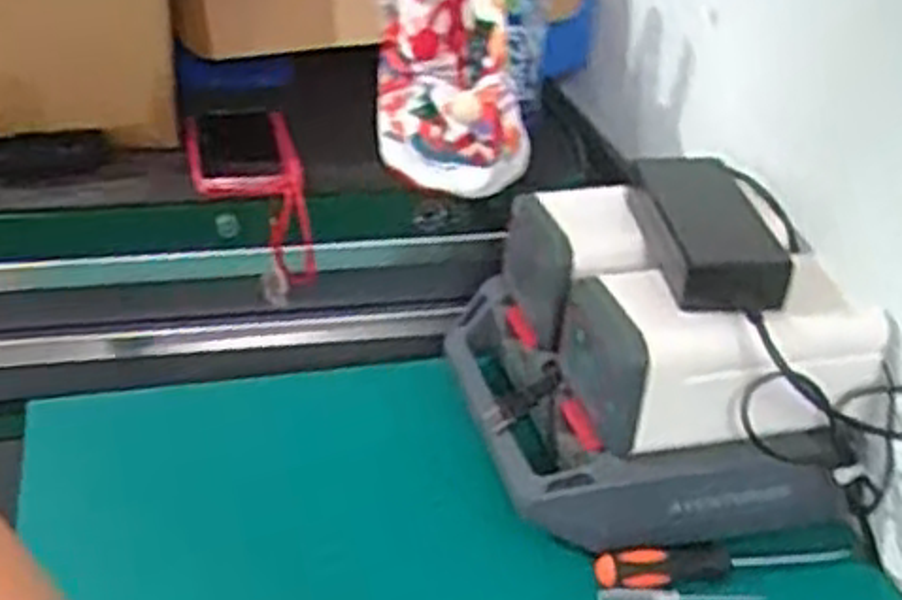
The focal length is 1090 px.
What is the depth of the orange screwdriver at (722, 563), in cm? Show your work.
Opposite edges: (592, 563), (848, 557)
Actual size across the line of sight ≈ 17.6 cm
Size in pixels = sqrt((848 - 592)^2 + (563 - 557)^2) = 256 px
Distance from the camera = focal length * actual size / size in pixels = 1090 * 17.6 / 256 = 74.9 cm
